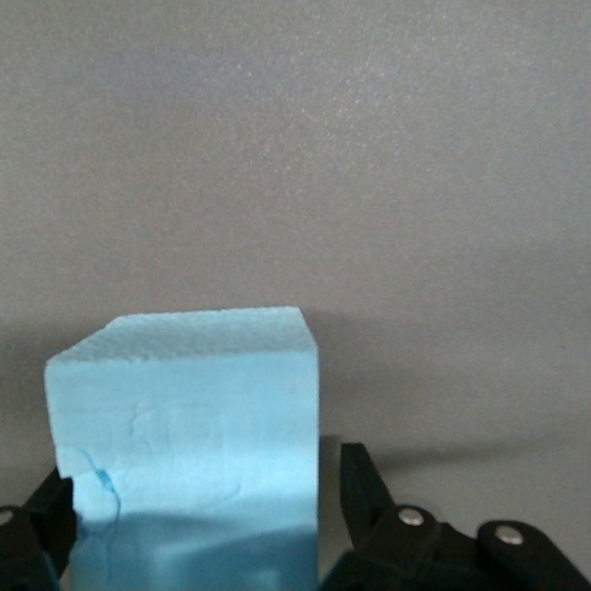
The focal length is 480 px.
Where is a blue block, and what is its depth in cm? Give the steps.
Location: (184, 413)
Edge pixels: (56, 449), (317, 449)
Size in pixels = 317 − 56 = 261 px
Actual size ≈ 5.5 cm
Depth = focal length × actual size ÷ size in pixels = 480 × 5.5 ÷ 261 = 10.1 cm
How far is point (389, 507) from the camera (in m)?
0.113
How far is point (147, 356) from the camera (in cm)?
10.2
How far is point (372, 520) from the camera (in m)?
0.114
